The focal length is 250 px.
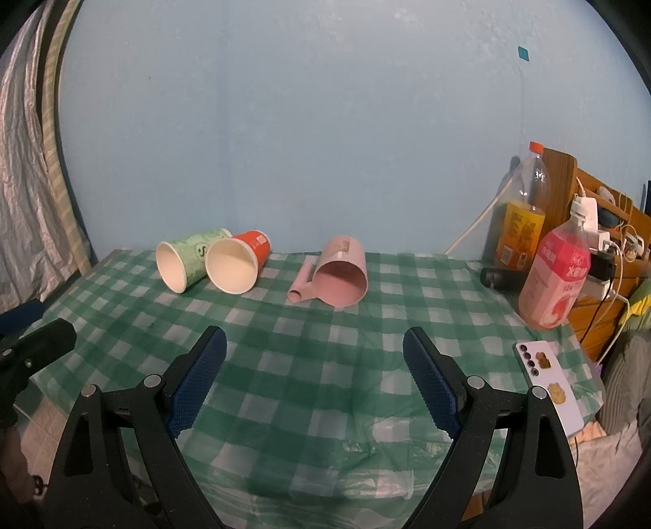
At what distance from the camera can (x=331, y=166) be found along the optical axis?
0.404 m

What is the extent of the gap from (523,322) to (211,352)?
420 millimetres

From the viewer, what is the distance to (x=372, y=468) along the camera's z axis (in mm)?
155

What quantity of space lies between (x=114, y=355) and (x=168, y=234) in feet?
1.049

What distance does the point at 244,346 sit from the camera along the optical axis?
281mm

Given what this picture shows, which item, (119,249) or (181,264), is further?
(119,249)

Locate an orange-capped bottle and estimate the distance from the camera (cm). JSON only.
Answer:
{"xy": [525, 211], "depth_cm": 32.2}

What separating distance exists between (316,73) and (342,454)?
0.496m

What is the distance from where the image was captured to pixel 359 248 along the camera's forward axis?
0.376 meters

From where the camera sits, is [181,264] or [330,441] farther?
[181,264]

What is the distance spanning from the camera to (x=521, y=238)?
34.3 cm

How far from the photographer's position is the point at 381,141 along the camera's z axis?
1.228 feet

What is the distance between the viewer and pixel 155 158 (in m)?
0.402

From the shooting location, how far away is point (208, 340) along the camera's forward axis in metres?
0.094

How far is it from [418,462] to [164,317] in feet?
1.177

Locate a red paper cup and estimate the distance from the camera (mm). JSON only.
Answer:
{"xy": [239, 261], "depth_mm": 413}

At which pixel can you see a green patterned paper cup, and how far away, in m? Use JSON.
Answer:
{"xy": [185, 259], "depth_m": 0.338}

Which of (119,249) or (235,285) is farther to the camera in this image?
(119,249)

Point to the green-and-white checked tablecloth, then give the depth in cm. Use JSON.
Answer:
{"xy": [309, 367], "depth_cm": 25.8}

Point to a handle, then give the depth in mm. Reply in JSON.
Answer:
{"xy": [303, 279], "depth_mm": 377}

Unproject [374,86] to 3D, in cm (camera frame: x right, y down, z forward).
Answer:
(9.5, -28.9, 32.6)

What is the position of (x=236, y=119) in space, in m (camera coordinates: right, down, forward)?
(-0.139, -0.252, 0.368)

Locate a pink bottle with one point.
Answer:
(557,277)
